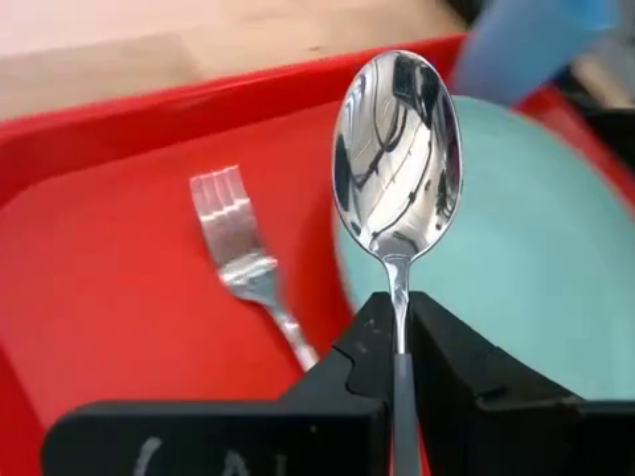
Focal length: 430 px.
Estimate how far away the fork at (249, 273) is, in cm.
21.1
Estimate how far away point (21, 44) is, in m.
0.226
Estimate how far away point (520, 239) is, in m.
0.307
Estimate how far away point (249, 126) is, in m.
0.262
